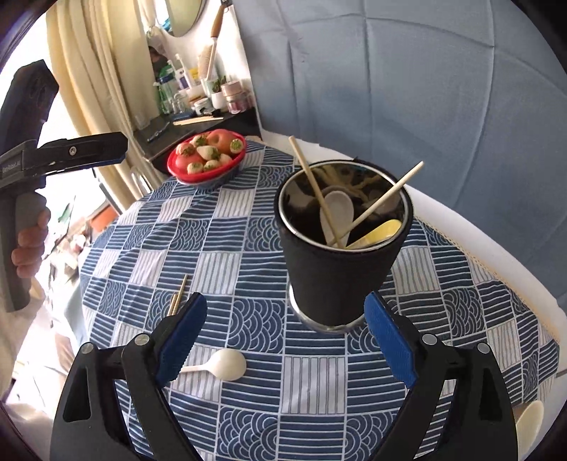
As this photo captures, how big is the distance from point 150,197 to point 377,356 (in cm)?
58.2

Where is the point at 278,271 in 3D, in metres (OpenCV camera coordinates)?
(-0.006, 0.050, 0.307)

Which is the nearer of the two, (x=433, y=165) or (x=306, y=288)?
(x=306, y=288)

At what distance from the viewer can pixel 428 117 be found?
249mm

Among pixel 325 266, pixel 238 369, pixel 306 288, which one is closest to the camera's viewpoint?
pixel 325 266

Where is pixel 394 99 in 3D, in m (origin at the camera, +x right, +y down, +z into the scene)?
(0.185, -0.227, 0.275)

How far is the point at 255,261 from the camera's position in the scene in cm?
32.3

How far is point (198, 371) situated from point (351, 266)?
236mm

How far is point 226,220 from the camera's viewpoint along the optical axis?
1.265 feet

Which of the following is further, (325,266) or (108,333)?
(108,333)

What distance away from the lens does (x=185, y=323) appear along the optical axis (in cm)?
8.4

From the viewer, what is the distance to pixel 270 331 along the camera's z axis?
9.99 inches

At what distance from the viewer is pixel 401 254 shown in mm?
290

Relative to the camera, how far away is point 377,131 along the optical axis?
350mm

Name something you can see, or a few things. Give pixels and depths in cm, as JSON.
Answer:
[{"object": "white spoon", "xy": [336, 209], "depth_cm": 21.3}, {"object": "black cup", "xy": [338, 259], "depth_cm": 12.8}, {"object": "yellow spoon", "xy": [379, 232], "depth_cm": 16.4}]

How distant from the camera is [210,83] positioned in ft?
1.923

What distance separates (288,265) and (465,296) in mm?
274

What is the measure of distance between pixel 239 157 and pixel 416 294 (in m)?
0.393
